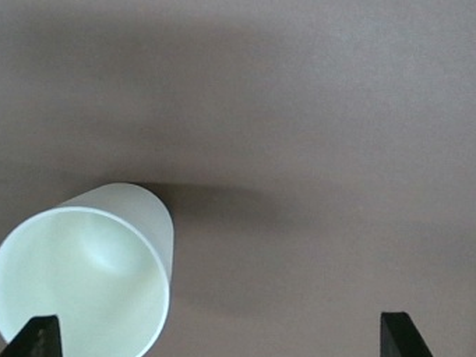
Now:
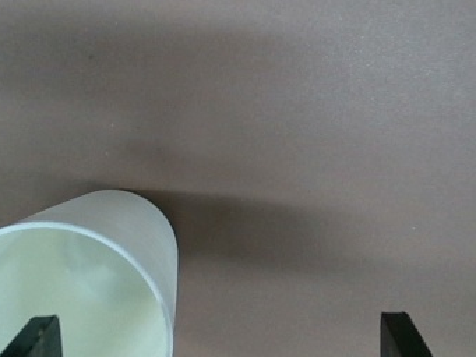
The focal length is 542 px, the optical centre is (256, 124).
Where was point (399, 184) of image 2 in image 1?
[348, 173]
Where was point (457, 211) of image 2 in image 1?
[395, 193]
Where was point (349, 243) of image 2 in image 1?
[310, 220]
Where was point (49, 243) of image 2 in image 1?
[71, 225]
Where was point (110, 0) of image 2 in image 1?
[114, 32]
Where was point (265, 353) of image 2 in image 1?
[245, 309]
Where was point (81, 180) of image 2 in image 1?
[95, 175]
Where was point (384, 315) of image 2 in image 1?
on the gripper
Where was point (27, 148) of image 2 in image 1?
[51, 150]
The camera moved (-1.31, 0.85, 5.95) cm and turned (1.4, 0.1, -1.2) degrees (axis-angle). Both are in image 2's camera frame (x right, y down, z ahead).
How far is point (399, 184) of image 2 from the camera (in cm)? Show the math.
Match in image 1: (348, 173)
Lens distortion: small
With the camera's turn undone = (348, 173) rotated by (-1.4, -0.1, 1.2) degrees = (346, 188)
Parallax in x = 346 - 399 = -53 px
Pixels from centre = 346 - 256 = 90 px
Depth = (focal length * move right - pixels from centre * move ahead) / parallax = (542 * (-1.31) - 90 * 5.95) / (-53) = (-710.02 - 535.5) / (-53) = -1245.52 / (-53) = 23.5 cm
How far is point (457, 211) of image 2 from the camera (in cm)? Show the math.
Match in image 1: (395, 193)
Lens distortion: small
With the camera's turn undone = (395, 193) rotated by (-1.4, -0.1, 1.2) degrees = (393, 209)
Parallax in x = 393 - 457 = -64 px
Pixels from centre = 393 - 256 = 137 px
Depth = (focal length * move right - pixels from centre * move ahead) / parallax = (542 * (-1.31) - 137 * 5.95) / (-64) = (-710.02 - 815.15) / (-64) = -1525.17 / (-64) = 23.8 cm
